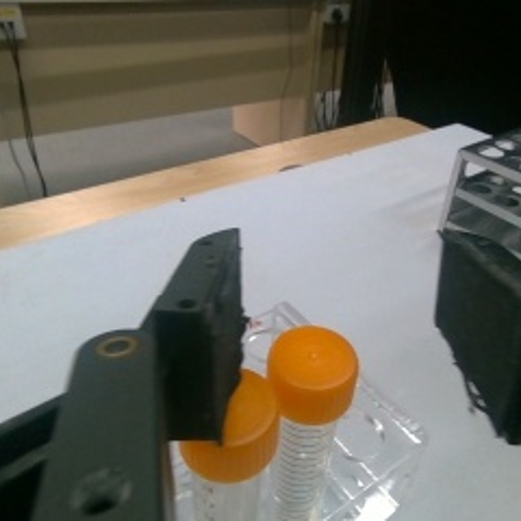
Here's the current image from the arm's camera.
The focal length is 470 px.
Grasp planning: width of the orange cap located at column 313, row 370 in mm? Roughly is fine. 20
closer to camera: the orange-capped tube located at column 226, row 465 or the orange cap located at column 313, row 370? orange-capped tube
